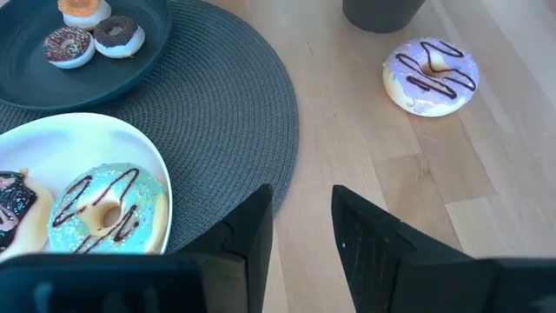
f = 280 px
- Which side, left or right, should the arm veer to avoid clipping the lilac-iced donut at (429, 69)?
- Left.
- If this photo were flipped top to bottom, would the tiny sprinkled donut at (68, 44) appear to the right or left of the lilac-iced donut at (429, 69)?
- Left.
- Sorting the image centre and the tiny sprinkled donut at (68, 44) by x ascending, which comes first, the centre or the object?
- The object.
